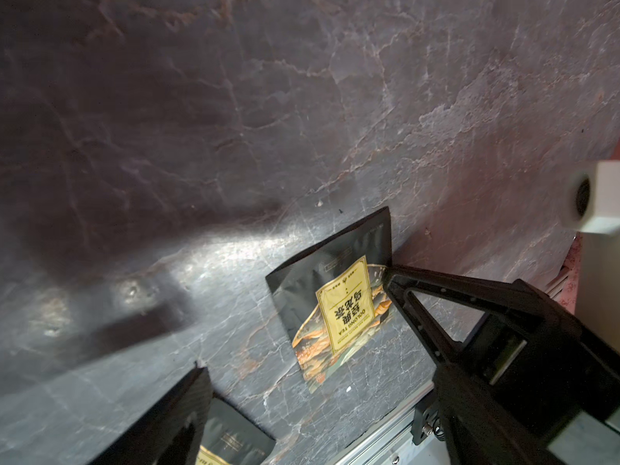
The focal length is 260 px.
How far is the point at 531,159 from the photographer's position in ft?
0.717

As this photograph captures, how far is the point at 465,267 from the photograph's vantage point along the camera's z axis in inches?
9.01

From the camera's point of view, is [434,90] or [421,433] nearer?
[434,90]

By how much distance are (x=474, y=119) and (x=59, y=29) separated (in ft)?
0.620

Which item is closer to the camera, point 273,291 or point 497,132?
point 273,291

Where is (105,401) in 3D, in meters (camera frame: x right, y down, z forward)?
(-0.079, 0.062, 0.106)

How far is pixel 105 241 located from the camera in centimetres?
8.7

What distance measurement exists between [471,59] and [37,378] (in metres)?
0.229

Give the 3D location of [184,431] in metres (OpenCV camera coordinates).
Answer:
(-0.039, 0.058, 0.084)

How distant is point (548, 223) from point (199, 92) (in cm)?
39.3

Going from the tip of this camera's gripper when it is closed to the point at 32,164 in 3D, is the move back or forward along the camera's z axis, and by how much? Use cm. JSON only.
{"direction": "back", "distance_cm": 2.3}

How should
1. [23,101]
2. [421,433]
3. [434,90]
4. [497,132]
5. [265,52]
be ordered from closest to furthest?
[23,101] < [265,52] < [434,90] < [497,132] < [421,433]

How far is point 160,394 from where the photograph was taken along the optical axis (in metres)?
0.118

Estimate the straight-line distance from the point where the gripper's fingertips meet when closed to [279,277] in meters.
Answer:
0.048

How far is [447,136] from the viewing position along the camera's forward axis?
152 mm

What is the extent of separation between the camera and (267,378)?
14.9 cm

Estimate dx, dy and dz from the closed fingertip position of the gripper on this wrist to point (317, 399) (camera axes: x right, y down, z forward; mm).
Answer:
(0, 59, 87)

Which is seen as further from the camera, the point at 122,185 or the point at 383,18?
the point at 383,18

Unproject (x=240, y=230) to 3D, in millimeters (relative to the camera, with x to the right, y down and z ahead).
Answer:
(-28, -1, 108)

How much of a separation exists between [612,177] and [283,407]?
0.665ft

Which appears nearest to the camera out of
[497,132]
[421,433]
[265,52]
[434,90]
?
[265,52]

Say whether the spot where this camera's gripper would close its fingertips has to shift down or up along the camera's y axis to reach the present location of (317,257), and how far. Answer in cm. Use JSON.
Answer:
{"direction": "up", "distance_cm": 3.8}

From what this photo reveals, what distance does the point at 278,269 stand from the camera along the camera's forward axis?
0.410 ft

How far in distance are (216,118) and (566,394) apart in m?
0.178

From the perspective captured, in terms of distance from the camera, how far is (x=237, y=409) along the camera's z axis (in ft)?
0.476

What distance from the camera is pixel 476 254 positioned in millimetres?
230

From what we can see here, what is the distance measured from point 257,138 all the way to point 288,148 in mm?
13
